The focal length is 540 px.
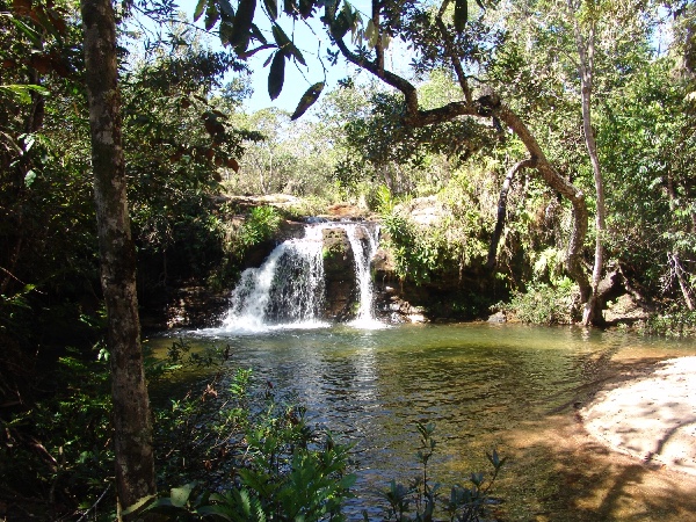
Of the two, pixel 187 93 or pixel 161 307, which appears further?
pixel 161 307

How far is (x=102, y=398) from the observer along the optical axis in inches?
153

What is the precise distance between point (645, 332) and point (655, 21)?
32.2 feet

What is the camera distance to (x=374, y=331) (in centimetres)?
1495

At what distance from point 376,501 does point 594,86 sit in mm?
15248

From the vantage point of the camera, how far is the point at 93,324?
4430 mm

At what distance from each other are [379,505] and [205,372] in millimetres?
5343

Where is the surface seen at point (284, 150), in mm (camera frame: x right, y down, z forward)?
(-5302, -9290, 45594)

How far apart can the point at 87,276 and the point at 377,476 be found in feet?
11.2

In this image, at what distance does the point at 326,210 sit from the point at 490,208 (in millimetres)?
9663

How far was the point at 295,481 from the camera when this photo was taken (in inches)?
86.0

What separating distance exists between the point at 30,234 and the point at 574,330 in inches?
518

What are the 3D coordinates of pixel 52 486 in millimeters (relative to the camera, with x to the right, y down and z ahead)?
(-1630, 1246, 3002)

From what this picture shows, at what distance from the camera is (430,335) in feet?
45.5

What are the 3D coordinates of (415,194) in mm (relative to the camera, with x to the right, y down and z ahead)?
(2779, -2732, 22266)

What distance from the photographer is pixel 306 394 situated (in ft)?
26.7

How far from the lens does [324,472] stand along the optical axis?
2342 mm

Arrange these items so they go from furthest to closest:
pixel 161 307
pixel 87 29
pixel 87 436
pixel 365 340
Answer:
pixel 161 307, pixel 365 340, pixel 87 436, pixel 87 29

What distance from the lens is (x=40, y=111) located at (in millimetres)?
5215

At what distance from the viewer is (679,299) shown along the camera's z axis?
14203mm

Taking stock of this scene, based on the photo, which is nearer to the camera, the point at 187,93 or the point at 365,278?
the point at 187,93

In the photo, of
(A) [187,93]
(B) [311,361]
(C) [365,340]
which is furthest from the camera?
(C) [365,340]

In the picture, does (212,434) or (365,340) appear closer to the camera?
(212,434)
